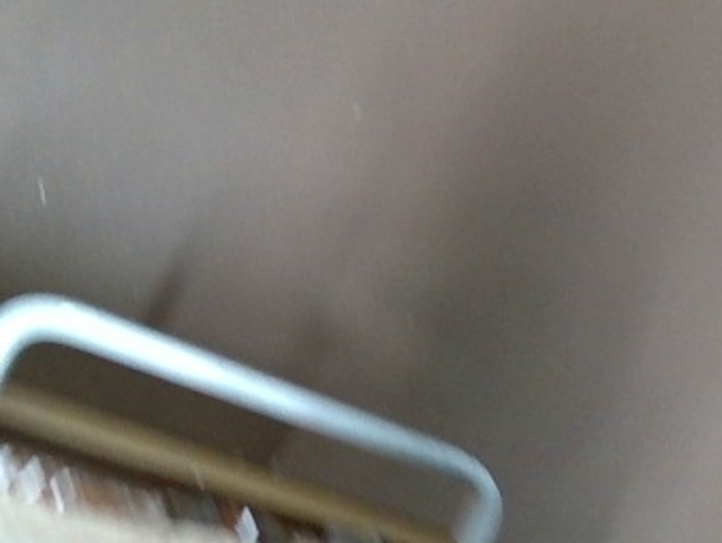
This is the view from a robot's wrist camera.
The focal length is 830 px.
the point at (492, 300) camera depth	16.8 inches
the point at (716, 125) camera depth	17.2 inches
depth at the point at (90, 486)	8.9 inches
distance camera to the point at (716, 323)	17.7 inches
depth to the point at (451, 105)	16.2 inches
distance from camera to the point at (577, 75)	16.6 inches
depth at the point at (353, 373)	16.4 inches
